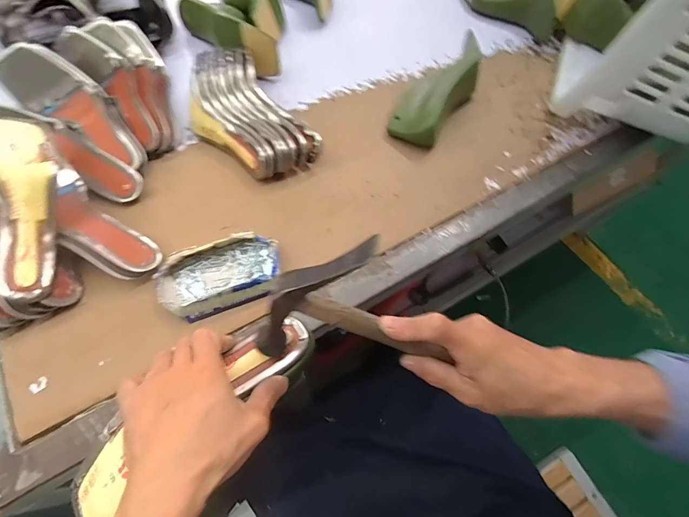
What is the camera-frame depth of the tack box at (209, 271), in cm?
42.1
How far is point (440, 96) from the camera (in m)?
0.519
